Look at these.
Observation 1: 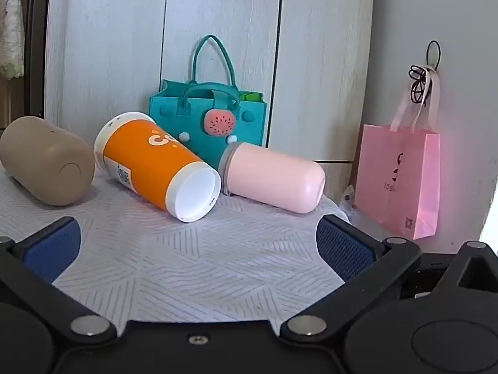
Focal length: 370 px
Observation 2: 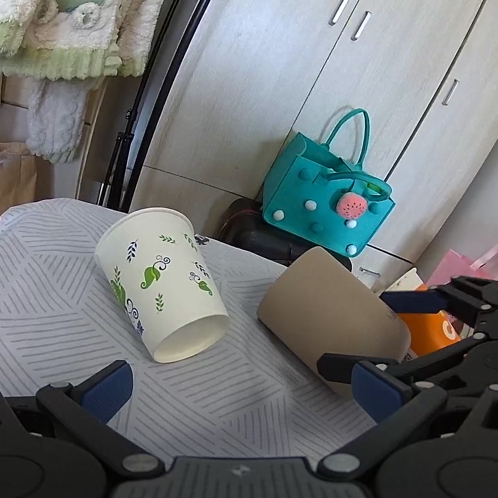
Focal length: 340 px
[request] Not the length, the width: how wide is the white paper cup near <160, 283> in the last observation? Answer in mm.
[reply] 57 millimeters
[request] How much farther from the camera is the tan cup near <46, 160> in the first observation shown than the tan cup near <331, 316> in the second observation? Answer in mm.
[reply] 97 millimeters
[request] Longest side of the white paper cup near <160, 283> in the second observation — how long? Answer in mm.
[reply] 101 millimeters
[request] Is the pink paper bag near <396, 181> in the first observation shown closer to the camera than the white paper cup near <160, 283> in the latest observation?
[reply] no
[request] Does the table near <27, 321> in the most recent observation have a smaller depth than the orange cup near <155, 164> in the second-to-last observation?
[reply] yes
